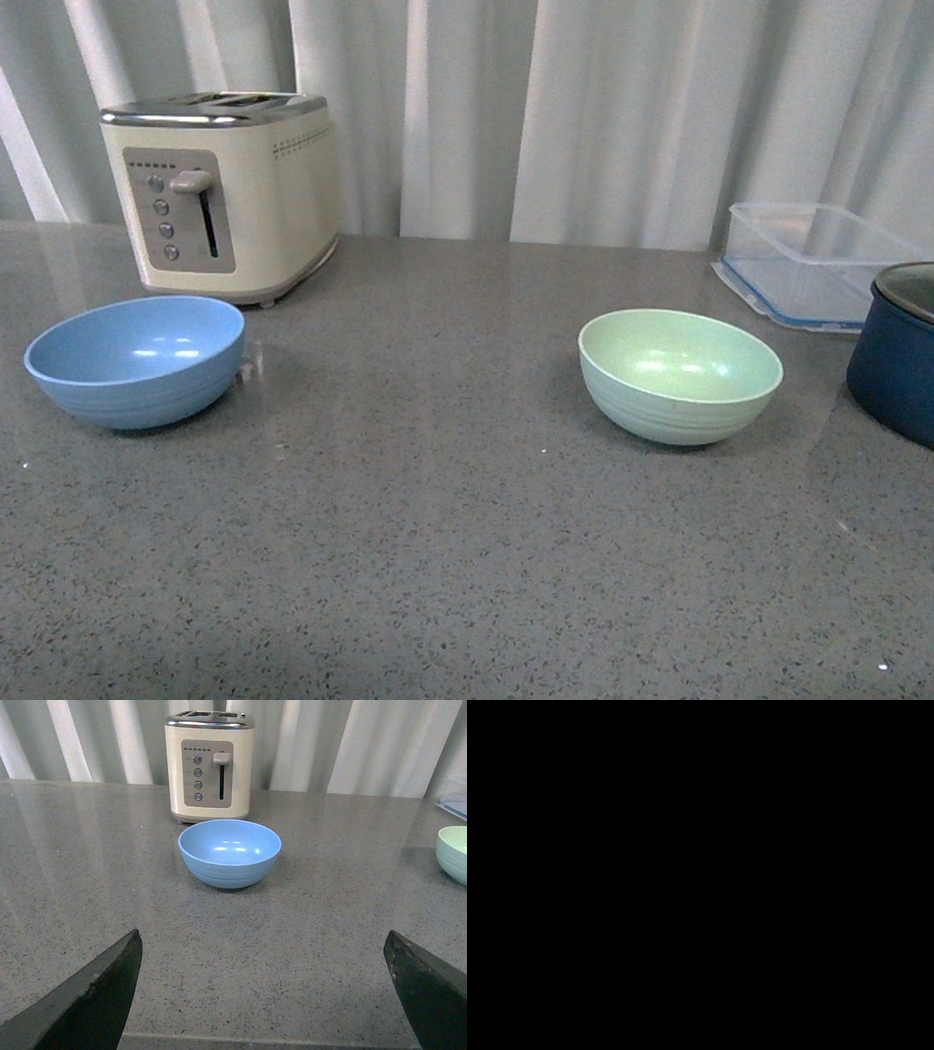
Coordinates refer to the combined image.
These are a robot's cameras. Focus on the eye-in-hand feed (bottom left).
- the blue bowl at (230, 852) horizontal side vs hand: Left.
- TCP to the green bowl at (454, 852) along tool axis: 0.276 m.
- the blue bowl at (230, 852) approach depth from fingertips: 0.327 m.
